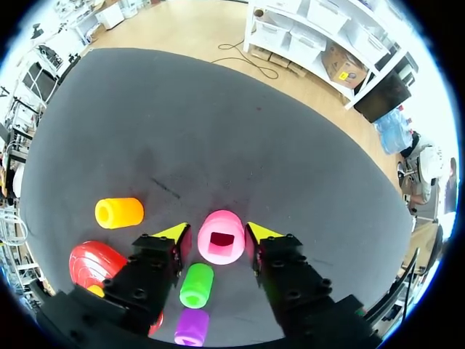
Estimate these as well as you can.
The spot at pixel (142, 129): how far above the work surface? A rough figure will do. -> About 0 cm
